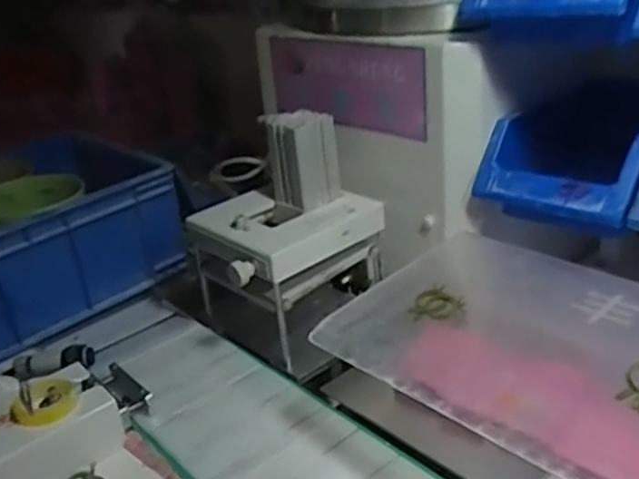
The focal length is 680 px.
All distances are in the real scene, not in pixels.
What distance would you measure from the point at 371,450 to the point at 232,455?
9.9 cm

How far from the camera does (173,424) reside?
51.9 cm

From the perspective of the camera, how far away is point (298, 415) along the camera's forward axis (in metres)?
0.52

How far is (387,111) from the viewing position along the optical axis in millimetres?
590

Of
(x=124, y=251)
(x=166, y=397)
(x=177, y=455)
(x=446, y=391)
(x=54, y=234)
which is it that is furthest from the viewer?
(x=124, y=251)

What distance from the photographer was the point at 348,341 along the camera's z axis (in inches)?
17.41

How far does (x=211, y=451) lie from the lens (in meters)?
0.49

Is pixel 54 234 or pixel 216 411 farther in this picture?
pixel 54 234

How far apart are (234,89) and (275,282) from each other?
2.708ft

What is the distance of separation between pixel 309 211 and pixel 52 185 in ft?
1.00

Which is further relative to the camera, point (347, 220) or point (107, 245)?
point (107, 245)

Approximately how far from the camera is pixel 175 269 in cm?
73.5

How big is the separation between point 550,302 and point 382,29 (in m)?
0.31

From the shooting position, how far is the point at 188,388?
0.55 meters

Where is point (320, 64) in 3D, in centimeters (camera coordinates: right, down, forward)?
(0.1, -16.3, 63.2)

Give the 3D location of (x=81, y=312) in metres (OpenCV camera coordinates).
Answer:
(-0.241, 0.074, 0.675)

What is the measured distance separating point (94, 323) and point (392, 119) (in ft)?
1.18

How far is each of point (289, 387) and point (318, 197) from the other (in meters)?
0.17

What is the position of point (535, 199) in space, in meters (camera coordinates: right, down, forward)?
(0.163, -0.031, 0.523)

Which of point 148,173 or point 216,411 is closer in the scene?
point 216,411

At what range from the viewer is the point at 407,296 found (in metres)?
0.47

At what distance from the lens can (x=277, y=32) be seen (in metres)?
0.67

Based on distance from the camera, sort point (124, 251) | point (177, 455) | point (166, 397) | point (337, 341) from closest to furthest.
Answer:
point (337, 341)
point (177, 455)
point (166, 397)
point (124, 251)
